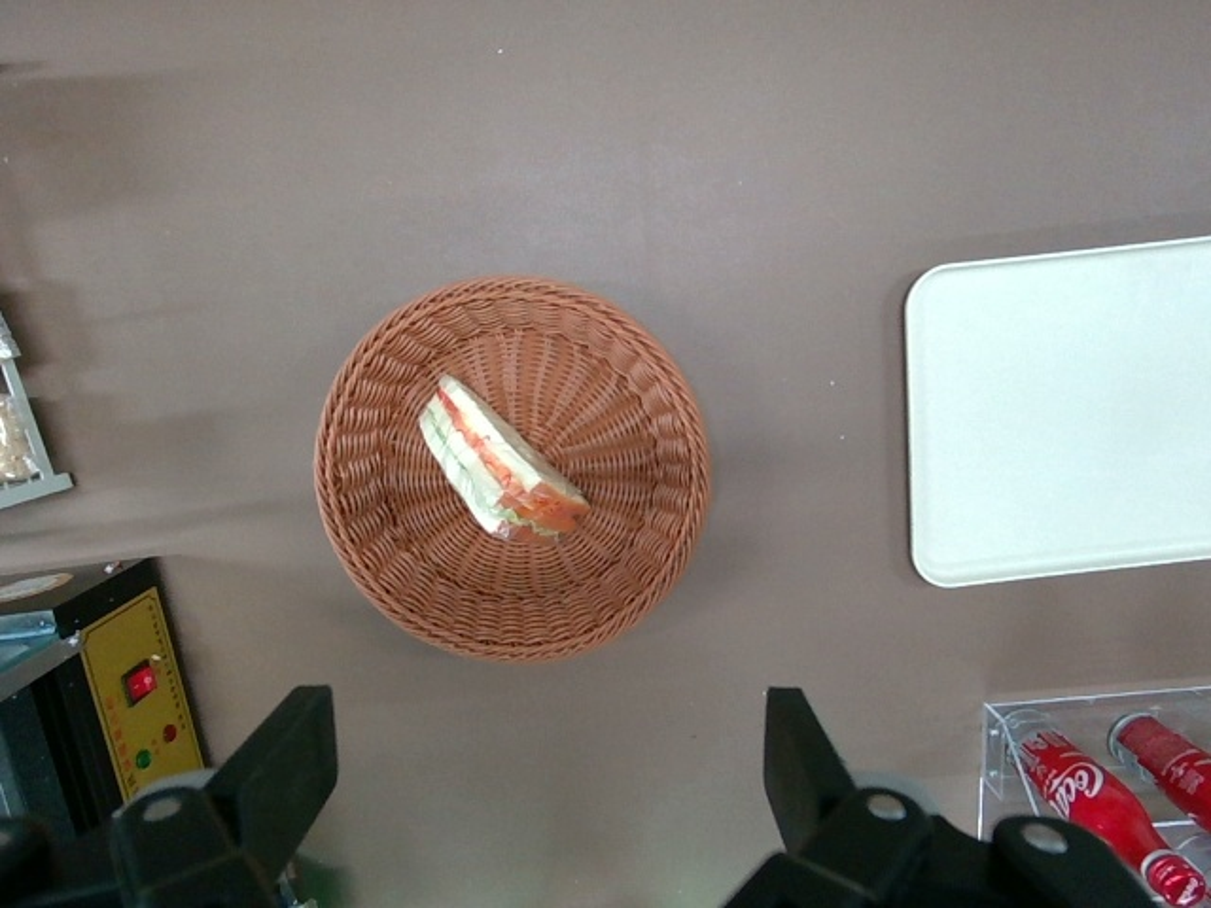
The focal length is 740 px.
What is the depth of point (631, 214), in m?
0.56
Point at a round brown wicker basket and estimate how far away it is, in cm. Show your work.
Position in the image: (379, 549)
Edges: (338, 557), (685, 383)
Span in the image = √((685 − 338)² + (557 − 383)²) = 388 px
Physical span ≈ 29.2 cm
Depth = focal length × physical span / span in the image = 740 × 29.2 / 388 = 55.7 cm
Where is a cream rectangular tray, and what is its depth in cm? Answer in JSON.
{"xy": [1062, 407], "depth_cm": 59.3}
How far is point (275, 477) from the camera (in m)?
0.60
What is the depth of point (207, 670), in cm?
63.4
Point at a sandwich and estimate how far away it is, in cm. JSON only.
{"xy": [496, 464], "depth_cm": 49.2}
